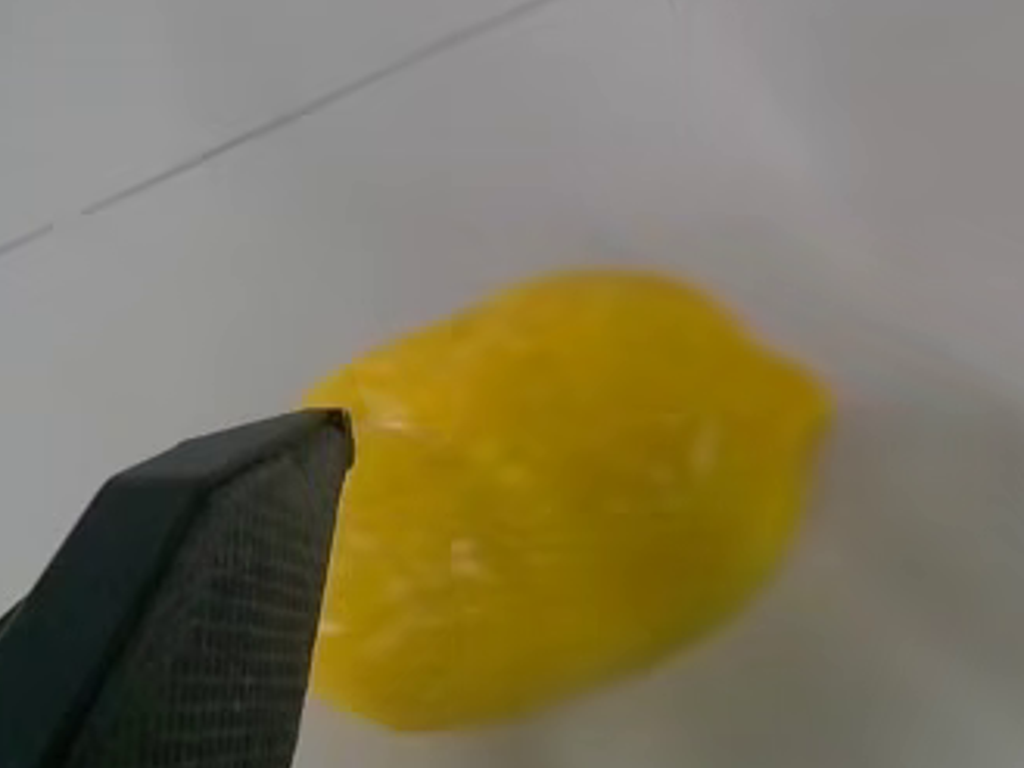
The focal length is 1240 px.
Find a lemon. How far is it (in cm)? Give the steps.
Location: (564, 492)
Opposite edges: (565, 275), (574, 694)
Span in pixels = √((574 − 565)² + (694 − 275)²) = 419 px
Real span ≈ 5.1 cm
Depth = focal length × real span / span in pixels = 1240 × 5.1 / 419 = 15.1 cm
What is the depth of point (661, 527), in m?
0.140
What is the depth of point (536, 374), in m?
0.143
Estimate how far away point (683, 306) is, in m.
0.152
